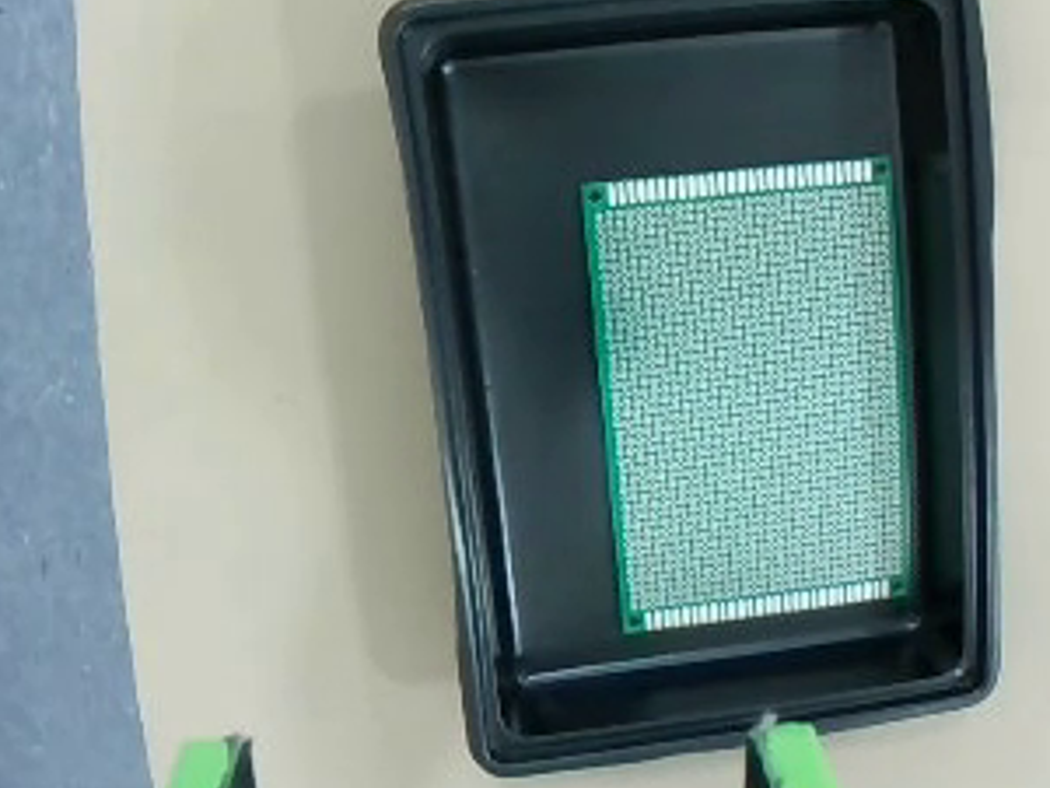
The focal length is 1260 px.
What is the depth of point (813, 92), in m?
0.30
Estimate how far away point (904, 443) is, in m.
0.32
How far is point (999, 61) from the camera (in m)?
0.30
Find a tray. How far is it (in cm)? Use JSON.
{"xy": [449, 351], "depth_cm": 28.5}
